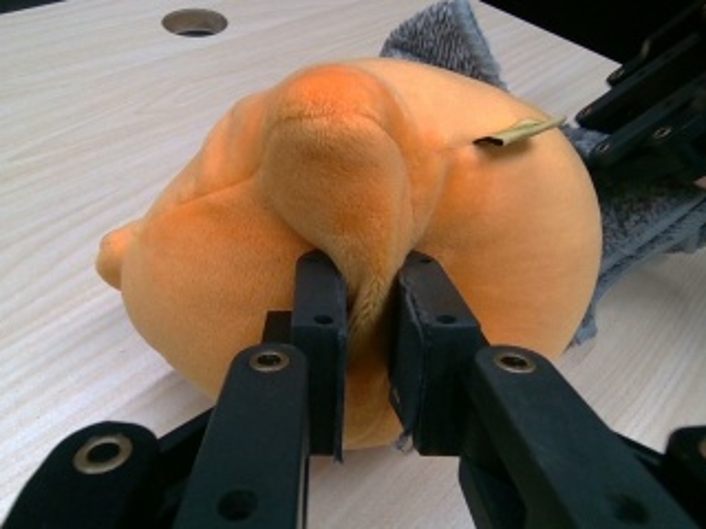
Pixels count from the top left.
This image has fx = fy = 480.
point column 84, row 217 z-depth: 8.8 in
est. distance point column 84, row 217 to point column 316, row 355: 7.7 in
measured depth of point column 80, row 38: 13.2 in
